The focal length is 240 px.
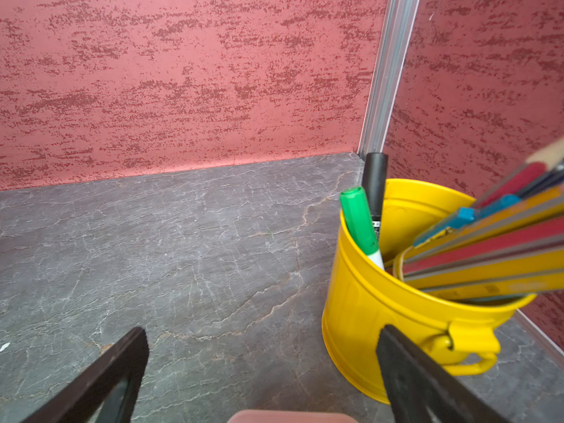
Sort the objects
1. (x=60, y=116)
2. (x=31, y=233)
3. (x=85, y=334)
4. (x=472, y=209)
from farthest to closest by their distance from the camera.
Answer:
(x=60, y=116) > (x=31, y=233) > (x=85, y=334) > (x=472, y=209)

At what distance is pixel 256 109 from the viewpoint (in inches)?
16.63

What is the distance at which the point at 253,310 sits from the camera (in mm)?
225

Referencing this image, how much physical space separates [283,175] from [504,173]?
0.894 ft

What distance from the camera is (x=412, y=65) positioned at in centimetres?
39.0

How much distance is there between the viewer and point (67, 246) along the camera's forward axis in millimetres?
279

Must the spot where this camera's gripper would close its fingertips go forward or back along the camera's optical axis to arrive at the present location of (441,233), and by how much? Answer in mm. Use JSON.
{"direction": "forward", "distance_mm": 34}

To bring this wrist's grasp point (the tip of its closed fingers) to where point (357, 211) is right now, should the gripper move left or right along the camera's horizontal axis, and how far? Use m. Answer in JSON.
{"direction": "right", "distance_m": 0.052}

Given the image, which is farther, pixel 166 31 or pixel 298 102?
pixel 298 102

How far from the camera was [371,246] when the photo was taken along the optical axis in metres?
0.143

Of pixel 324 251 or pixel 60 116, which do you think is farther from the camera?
pixel 60 116

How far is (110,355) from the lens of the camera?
74 millimetres

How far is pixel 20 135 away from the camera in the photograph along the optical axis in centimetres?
35.8

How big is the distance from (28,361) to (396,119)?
56.2cm

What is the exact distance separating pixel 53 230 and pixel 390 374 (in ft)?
1.351

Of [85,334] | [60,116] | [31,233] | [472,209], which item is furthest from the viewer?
[60,116]

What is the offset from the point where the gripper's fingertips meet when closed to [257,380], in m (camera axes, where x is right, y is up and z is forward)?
(-0.009, -0.072, 0.088)

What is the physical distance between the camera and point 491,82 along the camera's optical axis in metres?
0.285

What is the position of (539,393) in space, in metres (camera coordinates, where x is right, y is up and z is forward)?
(0.178, -0.118, 0.188)

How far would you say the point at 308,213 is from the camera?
0.334 metres

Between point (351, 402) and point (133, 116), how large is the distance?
0.460 meters

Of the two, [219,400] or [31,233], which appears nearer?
[219,400]

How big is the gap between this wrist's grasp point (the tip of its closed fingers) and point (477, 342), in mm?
94

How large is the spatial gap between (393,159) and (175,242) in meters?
0.406

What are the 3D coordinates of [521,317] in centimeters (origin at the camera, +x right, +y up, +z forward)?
(20.5, -8.5, 22.9)

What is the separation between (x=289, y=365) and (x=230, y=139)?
1.200 ft

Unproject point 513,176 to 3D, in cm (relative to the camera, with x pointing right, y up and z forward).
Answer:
(9.1, 1.3, 10.3)
